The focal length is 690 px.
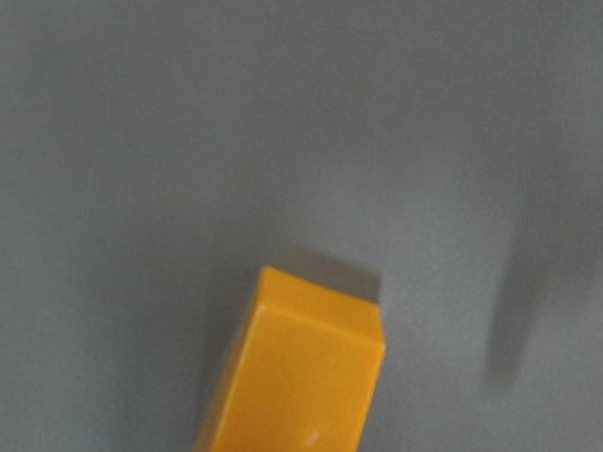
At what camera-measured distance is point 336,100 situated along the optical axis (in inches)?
6.27

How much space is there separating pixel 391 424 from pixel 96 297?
0.283 ft

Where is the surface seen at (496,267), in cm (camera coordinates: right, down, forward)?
(4.8, 1.0, 17.5)

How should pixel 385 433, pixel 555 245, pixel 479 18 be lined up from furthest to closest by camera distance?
pixel 385 433
pixel 555 245
pixel 479 18

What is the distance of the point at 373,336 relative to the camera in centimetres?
16.3

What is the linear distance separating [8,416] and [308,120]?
0.397ft

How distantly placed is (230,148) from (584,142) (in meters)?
0.082

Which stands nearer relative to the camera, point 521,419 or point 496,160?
point 496,160

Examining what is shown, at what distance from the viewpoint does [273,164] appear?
16.5cm

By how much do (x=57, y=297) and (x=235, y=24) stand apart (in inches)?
3.38

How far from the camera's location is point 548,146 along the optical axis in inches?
6.41

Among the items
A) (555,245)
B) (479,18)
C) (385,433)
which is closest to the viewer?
(479,18)

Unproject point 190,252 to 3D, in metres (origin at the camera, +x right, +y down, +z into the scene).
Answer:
(-0.028, 0.007, 0.175)

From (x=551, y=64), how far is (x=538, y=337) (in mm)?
69

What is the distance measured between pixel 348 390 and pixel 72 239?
7.8 centimetres

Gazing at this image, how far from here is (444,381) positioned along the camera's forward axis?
0.614 feet

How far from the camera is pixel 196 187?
0.168 meters

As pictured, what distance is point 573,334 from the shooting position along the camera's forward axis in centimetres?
18.1

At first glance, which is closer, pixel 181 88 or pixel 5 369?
pixel 181 88

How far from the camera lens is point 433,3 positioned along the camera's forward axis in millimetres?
151

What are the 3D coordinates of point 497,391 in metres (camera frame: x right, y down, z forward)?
(0.051, 0.043, 0.188)

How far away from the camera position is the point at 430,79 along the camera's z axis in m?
0.157

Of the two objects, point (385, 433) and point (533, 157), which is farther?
point (385, 433)
